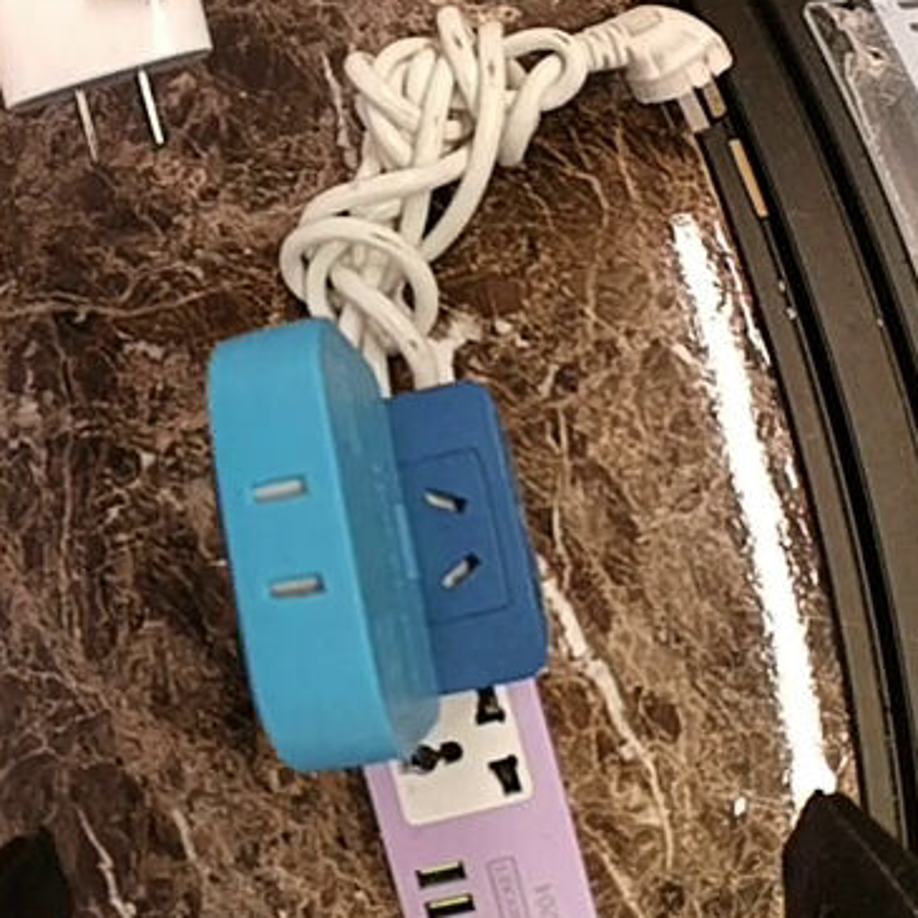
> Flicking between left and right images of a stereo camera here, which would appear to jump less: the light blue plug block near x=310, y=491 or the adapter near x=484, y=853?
the adapter
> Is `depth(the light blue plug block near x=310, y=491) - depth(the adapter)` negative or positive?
negative
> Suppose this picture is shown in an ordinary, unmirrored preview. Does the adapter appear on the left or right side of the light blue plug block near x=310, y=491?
right
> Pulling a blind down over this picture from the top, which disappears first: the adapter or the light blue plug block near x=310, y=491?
the light blue plug block
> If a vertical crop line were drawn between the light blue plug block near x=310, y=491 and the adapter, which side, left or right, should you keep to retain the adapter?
right
